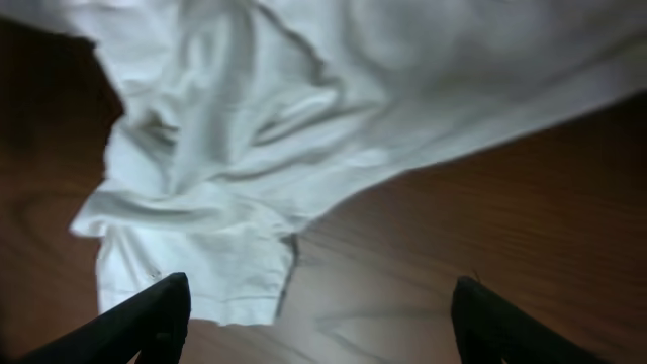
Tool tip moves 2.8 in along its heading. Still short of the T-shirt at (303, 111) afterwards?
yes

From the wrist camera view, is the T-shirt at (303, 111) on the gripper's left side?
yes

